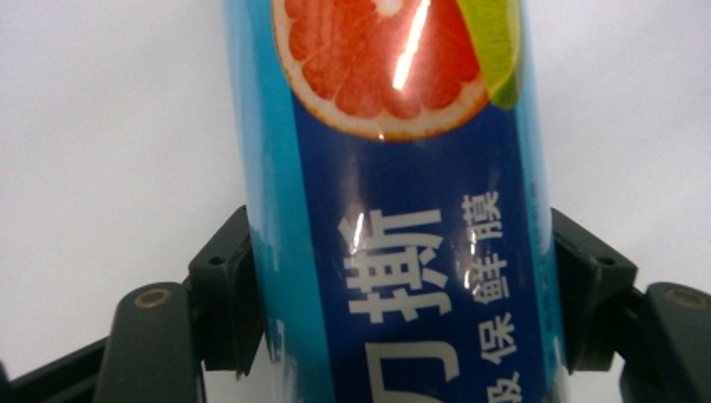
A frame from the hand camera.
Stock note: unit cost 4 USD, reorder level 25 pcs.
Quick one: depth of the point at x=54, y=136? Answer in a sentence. From the lens, the point at x=54, y=136 is about 10.4 centimeters away.
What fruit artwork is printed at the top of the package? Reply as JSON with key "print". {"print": "cut red grapefruit slice with a piece of green citrus"}
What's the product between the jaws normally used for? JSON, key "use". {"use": "covering and wrapping food to keep it fresh"}
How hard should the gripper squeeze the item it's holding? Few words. Firm but gentle, avoid crushing it
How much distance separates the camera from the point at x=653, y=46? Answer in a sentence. The point at x=653, y=46 appears at a camera distance of 11.5 centimeters.
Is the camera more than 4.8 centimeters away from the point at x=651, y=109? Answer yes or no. Yes.
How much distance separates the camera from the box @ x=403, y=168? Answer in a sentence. The distance between the lens and the box @ x=403, y=168 is 4.6 centimeters.
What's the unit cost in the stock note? The unit cost is 4 USD.
